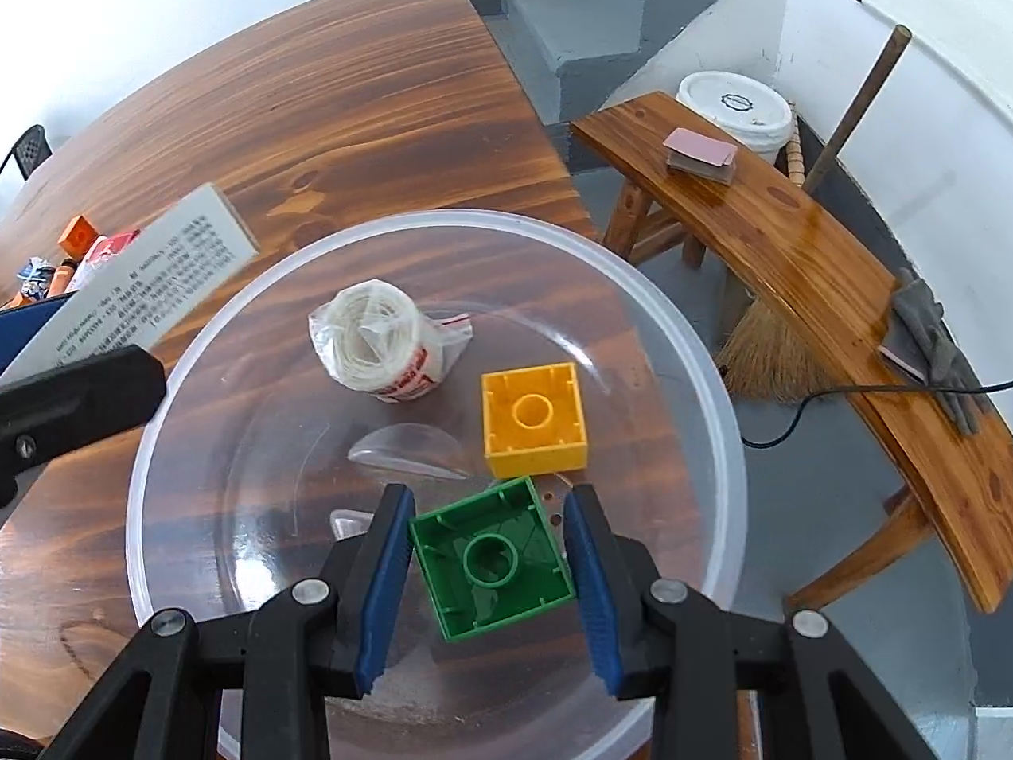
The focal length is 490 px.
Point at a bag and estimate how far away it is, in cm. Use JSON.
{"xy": [374, 348], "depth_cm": 16.3}
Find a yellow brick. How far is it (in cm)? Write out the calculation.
Location: (535, 419)
Edges: (525, 367), (539, 476)
Apparent span = √((539 − 525)² + (476 − 367)²) = 110 px
True span ≈ 3.6 cm
Distance from the camera = focal length × true span ÷ apparent span = 490 × 3.6 ÷ 110 = 16.0 cm
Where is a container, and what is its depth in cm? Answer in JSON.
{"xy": [179, 380], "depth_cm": 18.0}
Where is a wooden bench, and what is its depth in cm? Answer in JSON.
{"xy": [816, 276], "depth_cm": 53.3}
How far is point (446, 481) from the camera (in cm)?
17.3
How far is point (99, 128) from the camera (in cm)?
57.5
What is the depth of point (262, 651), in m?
0.06
